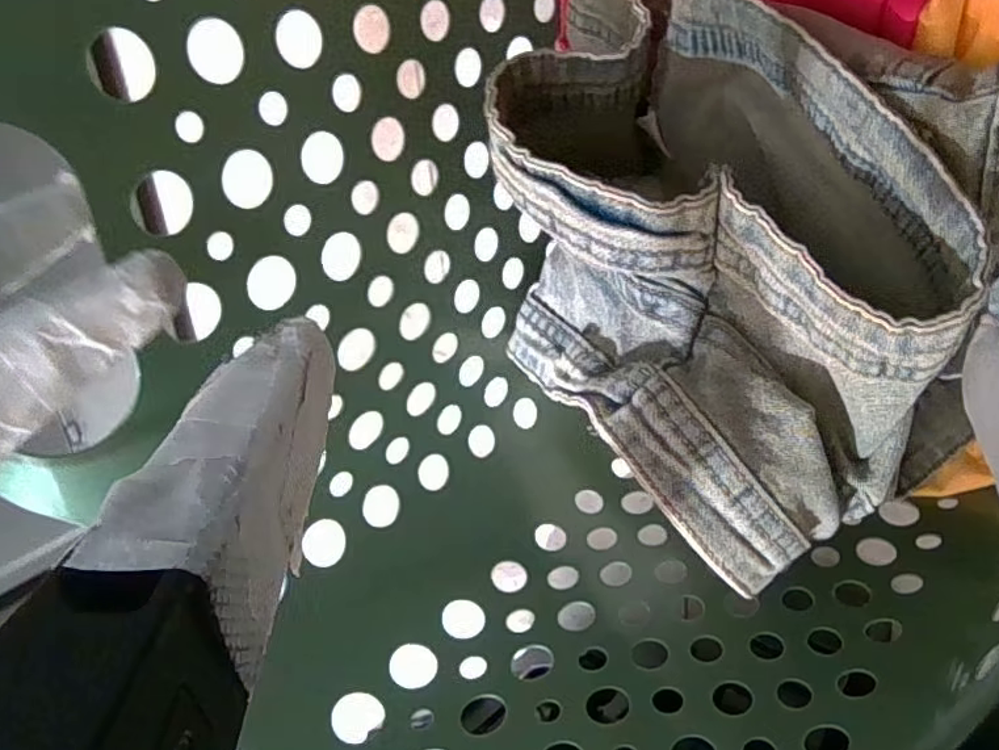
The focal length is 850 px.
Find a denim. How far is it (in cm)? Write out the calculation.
Position in the image: (802, 191)
Opposite edges: (725, 578), (835, 23)
Size in pixels = √((835 − 725)² + (578 − 23)²) = 566 px
Physical size ≈ 17.1 cm
Depth = focal length × physical size ÷ size in pixels = 850 × 17.1 ÷ 566 = 25.7 cm
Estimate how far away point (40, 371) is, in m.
0.194
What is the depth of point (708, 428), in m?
0.251
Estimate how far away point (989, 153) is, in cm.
23.2
